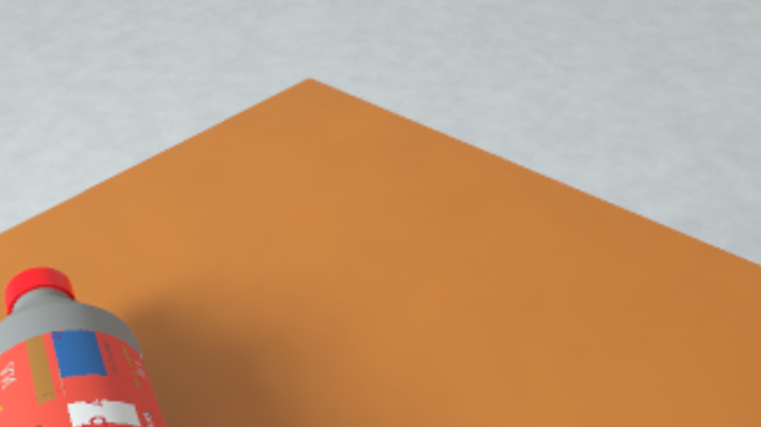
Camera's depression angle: 35 deg
